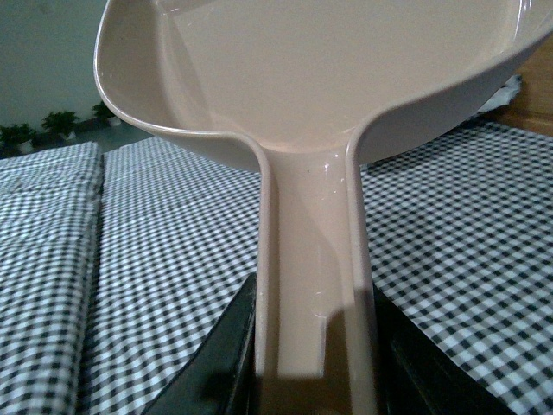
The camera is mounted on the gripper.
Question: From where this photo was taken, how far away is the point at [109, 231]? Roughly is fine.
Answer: 783 mm

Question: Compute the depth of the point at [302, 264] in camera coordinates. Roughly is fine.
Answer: 89 mm

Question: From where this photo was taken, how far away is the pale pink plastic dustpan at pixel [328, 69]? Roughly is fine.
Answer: 177 mm

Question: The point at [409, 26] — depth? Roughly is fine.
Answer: 170 mm

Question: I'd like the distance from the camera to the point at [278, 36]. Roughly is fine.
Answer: 194 mm

